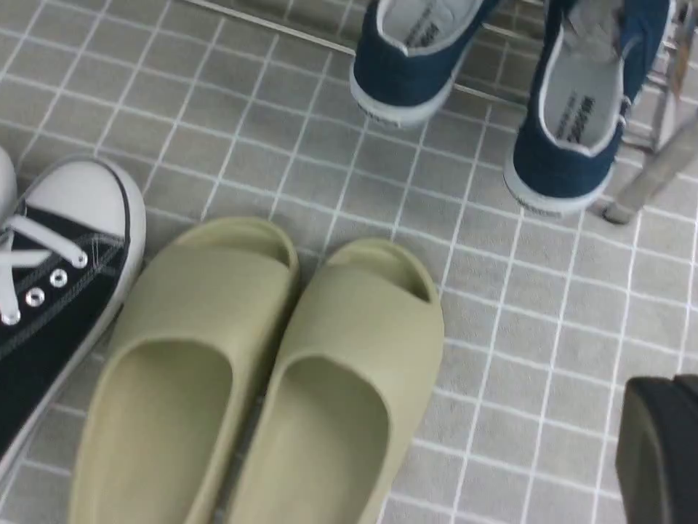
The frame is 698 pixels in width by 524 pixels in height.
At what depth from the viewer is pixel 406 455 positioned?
0.463 m

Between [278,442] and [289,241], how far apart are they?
147mm

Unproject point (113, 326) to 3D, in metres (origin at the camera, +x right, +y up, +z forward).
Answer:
(-0.169, -0.047, 0.496)

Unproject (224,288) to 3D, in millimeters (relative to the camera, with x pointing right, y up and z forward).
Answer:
(-81, -17, 438)

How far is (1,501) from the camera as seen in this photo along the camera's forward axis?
473 mm

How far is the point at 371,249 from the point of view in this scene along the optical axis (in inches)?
19.75

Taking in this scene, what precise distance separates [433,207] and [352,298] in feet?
0.430

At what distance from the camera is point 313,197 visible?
21.16 inches

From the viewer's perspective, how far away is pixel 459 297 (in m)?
0.503

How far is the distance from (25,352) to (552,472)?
35.6cm

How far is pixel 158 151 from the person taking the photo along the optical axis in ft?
1.827

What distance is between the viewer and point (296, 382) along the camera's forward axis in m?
0.439

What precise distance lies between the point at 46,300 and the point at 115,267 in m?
0.047

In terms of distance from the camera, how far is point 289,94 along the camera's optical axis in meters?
0.568

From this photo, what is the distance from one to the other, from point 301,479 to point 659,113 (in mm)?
406

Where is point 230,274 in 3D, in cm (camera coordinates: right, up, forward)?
(-7.8, -0.8, 44.7)

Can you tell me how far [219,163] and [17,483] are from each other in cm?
27.5

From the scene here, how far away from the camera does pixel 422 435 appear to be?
18.40 inches
